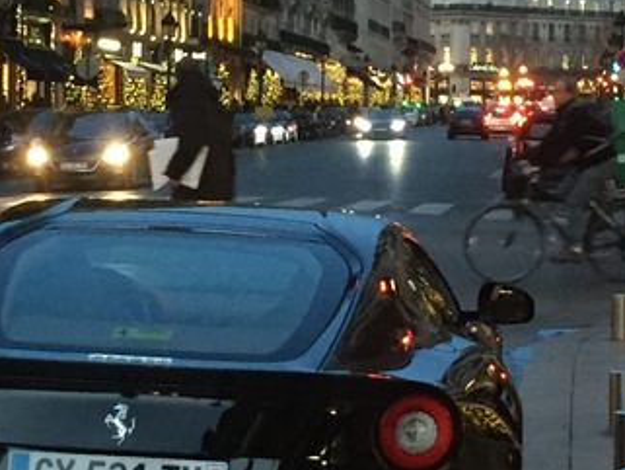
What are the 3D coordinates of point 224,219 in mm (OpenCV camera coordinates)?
(-247, -44, 6438)

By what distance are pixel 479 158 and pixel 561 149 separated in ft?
133

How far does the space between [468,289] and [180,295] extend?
509 inches

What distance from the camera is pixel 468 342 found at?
642cm

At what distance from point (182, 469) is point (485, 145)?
72307mm

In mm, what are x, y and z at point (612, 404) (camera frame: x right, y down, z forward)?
(1259, 711, 9605)

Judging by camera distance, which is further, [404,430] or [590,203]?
[590,203]

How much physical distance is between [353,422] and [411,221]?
2404cm

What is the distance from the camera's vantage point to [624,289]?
62.9 feet

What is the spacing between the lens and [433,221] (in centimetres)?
2940

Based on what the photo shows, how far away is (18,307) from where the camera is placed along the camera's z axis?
577 cm

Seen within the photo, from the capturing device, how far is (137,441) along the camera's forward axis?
520 centimetres

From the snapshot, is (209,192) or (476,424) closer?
(476,424)

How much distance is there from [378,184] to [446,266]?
68.4 feet

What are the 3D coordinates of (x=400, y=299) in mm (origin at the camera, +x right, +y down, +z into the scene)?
(234, 171, 6092)

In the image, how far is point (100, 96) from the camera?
242ft

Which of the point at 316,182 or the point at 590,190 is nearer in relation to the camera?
the point at 590,190

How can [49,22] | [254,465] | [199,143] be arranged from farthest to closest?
1. [49,22]
2. [199,143]
3. [254,465]

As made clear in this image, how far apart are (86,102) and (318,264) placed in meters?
64.8

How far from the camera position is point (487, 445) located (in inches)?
223

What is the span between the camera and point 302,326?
18.6 ft

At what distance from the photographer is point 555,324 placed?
1657cm

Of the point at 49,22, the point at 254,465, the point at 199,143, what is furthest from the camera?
the point at 49,22
